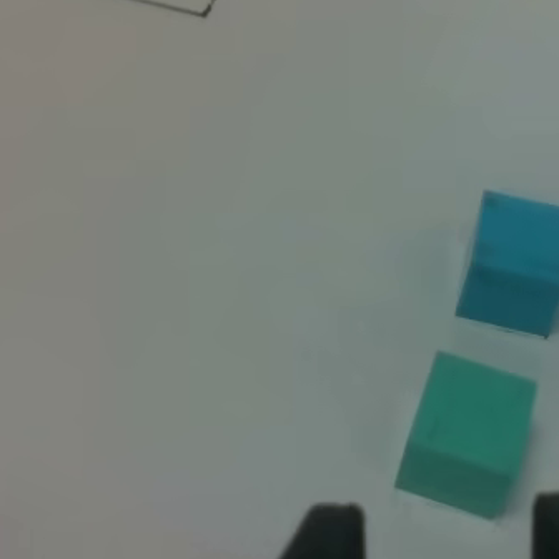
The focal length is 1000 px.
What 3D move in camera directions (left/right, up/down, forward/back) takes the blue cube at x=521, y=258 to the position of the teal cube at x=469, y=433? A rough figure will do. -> Left by 24 mm, down by 64 mm, back by 49 mm.
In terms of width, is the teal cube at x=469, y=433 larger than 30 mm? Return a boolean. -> True
